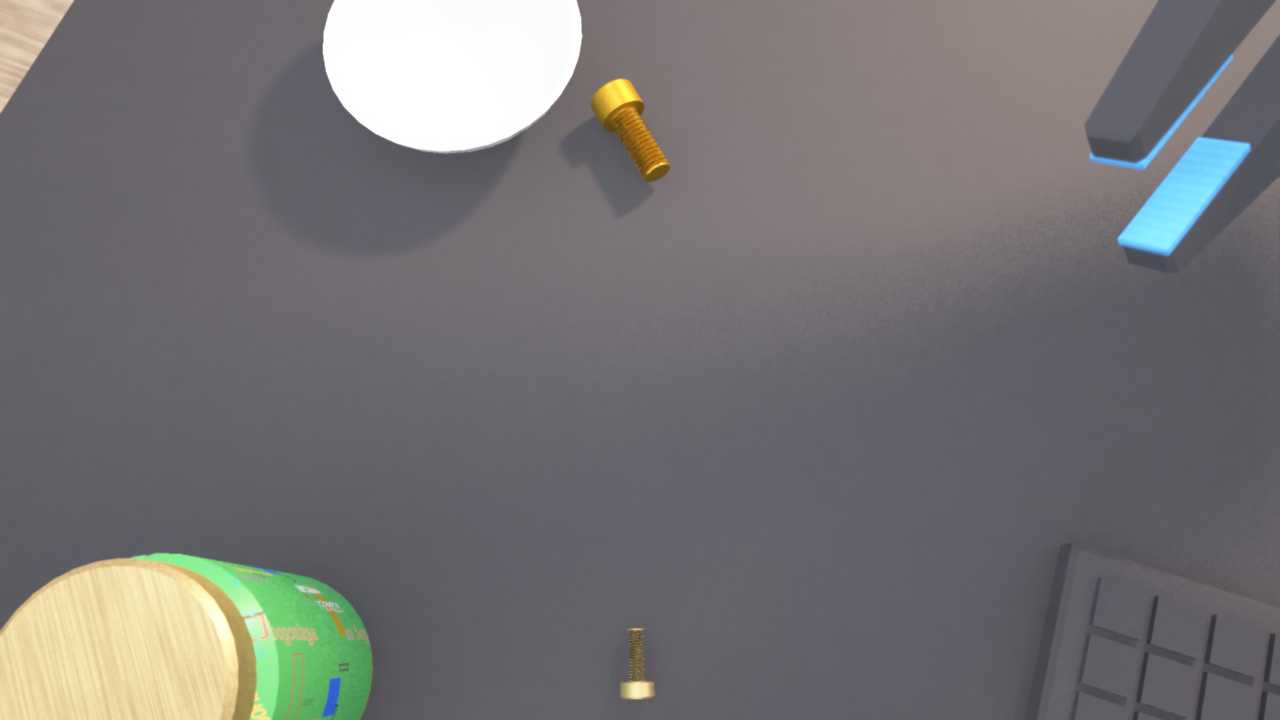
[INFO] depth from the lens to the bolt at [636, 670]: 0.32 m
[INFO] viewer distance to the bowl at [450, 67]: 0.39 m
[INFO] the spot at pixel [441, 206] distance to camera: 0.37 m
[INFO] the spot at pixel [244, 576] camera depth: 0.26 m
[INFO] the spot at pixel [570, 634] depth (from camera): 0.33 m
